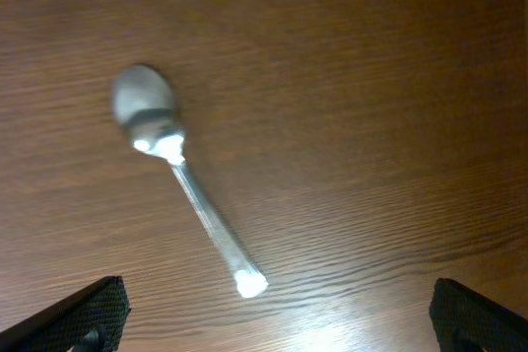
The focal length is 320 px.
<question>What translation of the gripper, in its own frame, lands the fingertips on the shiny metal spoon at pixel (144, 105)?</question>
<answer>left by 89 mm, up by 26 mm, forward by 142 mm</answer>
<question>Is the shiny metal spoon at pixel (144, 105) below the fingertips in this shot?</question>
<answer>no</answer>
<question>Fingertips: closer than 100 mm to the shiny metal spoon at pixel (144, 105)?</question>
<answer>no</answer>
